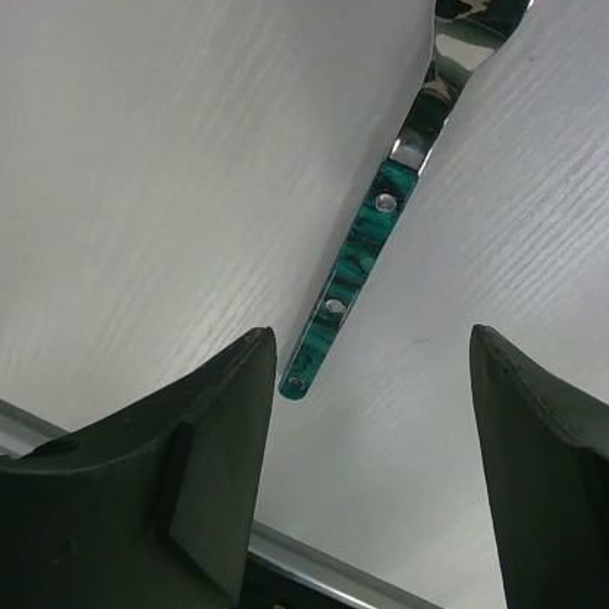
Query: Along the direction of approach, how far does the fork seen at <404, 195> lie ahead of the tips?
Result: 0.048 metres
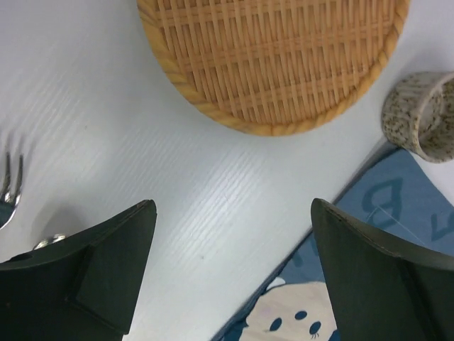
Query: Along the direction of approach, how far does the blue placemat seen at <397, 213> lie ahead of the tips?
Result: 0.069 metres
